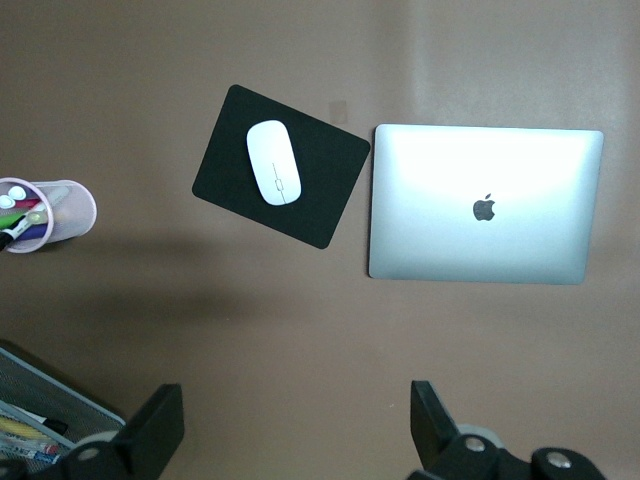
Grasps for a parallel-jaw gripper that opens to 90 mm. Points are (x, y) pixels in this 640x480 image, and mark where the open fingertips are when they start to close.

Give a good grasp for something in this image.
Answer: [[248, 171], [302, 157]]

